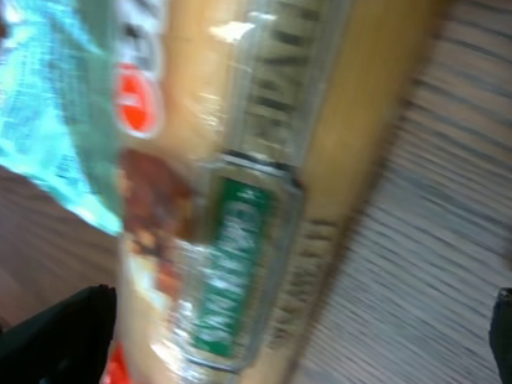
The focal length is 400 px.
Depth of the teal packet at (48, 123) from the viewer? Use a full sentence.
In this image, the depth of the teal packet at (48, 123) is roughly 14.1 cm.
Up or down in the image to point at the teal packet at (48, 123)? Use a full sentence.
For the jaws to point directly at the teal packet at (48, 123), the camera frame direction is up.
